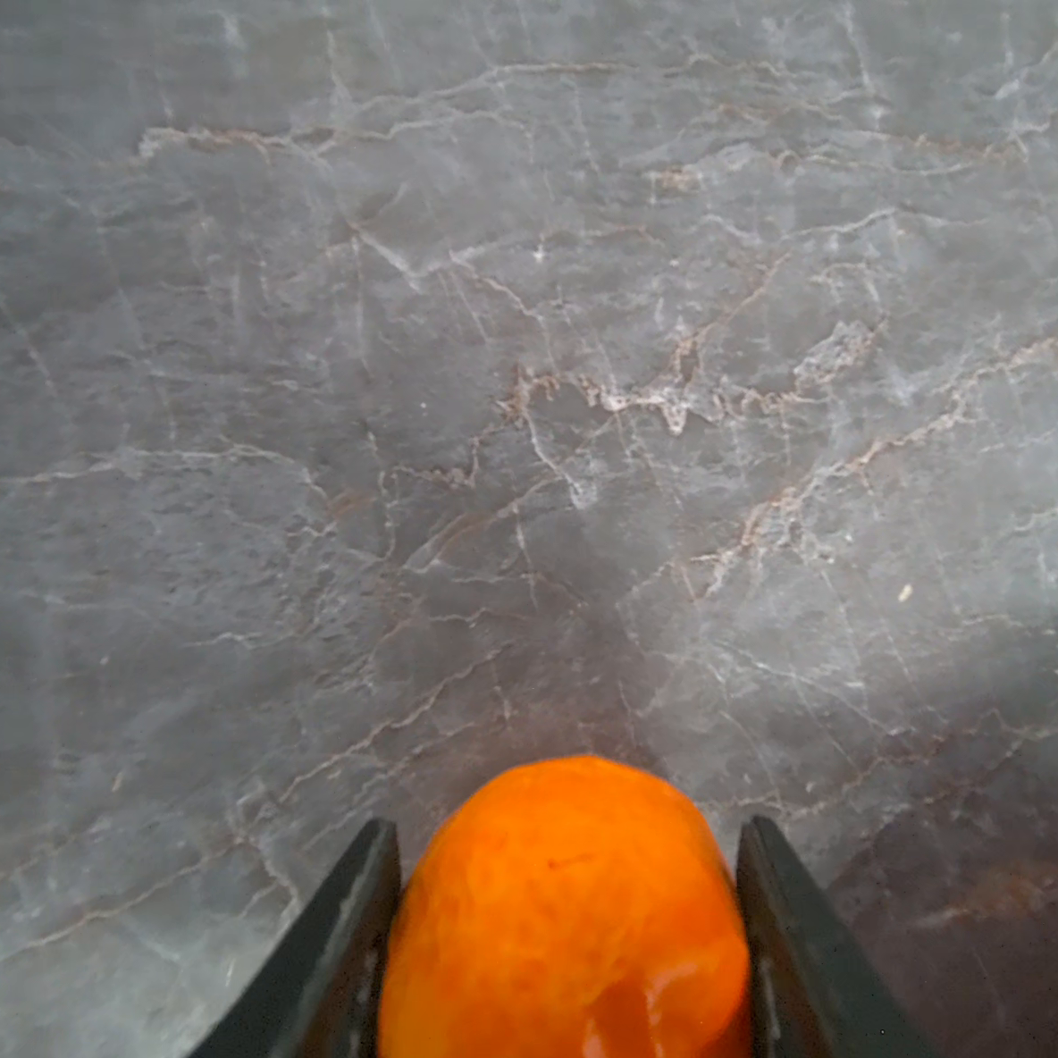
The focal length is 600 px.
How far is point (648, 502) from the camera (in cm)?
12.6
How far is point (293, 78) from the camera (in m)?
0.118
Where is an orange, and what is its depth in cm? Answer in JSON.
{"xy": [568, 954], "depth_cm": 7.5}
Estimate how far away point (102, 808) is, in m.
0.105
